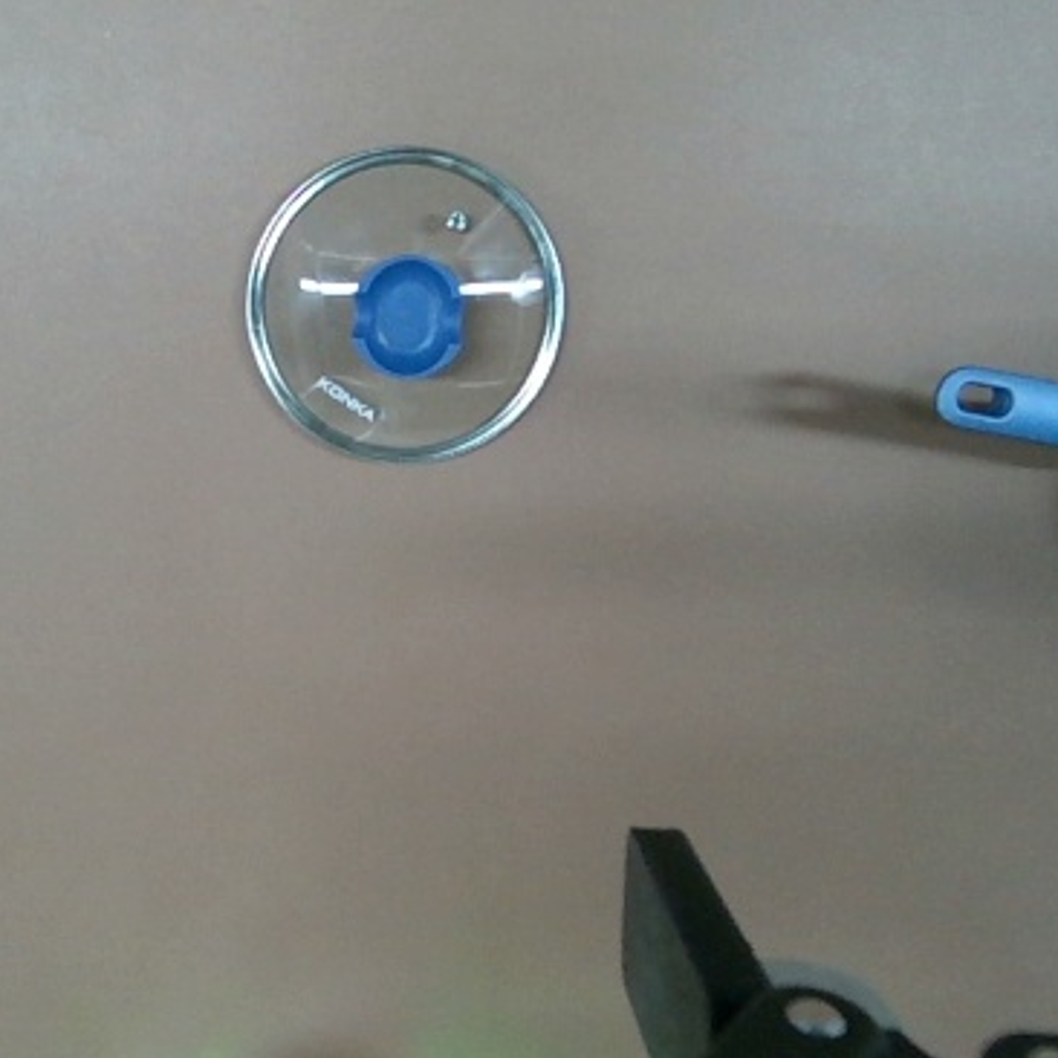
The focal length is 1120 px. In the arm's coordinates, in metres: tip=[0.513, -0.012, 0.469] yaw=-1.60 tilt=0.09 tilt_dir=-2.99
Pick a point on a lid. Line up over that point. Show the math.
Lid: pixel (403, 307)
Going straight down, the gripper lands at: (336, 436)
Offset right in the picture: about 0.036 m
Offset up in the picture: about 0.072 m
Picture right, in the arm's axes = (cos(yaw), sin(yaw)) = (cos(-1.60), sin(-1.60)) = (-0.029, -1.000)
Picture up, in the arm's axes = (-sin(yaw), cos(yaw)) = (1.000, -0.029)
Move = offset right * picture right + offset up * picture up = 0.036 * (-0.029, -1.000) + 0.072 * (1.000, -0.029) = (0.071, -0.038) m
Target = tip + move = (0.513, -0.012) + (0.071, -0.038) = (0.584, -0.050) m
Distance to move = sqrt(0.071^2 + (-0.038)^2) = 0.081 m
Already lined up (within 0.02 m)? 0.081 >= 0.02, so no
